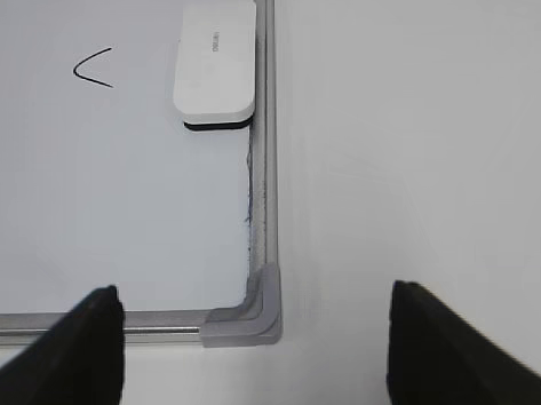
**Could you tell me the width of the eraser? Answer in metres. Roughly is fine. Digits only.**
0.06

